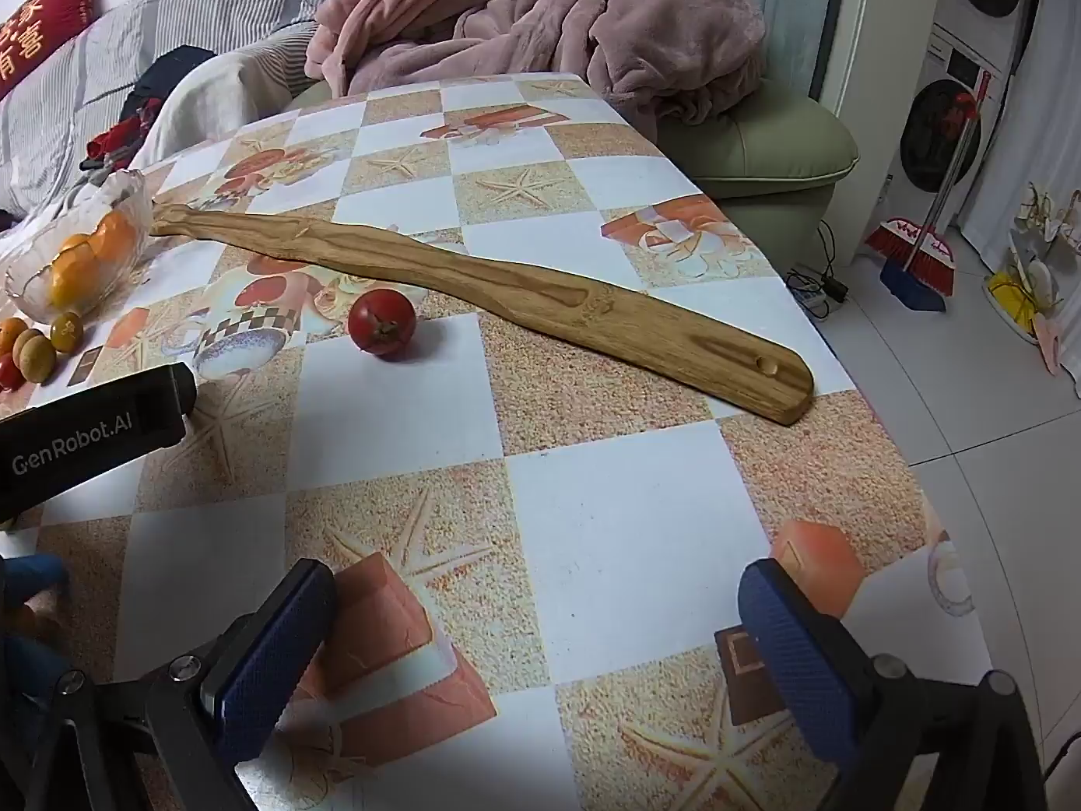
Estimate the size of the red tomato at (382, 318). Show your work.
True size ≈ 2.2 cm
Edges: (369, 352), (394, 290)
Apparent size = √((394 − 369)² + (352 − 290)²) = 67 px
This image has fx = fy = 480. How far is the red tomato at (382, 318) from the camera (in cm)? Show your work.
Distance from the camera = focal length × true size / apparent size = 480 × 2.2 / 67 = 15.8 cm
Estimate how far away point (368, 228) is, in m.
0.198
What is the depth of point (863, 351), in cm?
98.0
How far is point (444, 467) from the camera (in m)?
0.134
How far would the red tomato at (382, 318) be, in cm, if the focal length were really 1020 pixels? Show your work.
Distance from the camera = focal length × true size / apparent size = 1020 × 2.2 / 67 = 33.5 cm
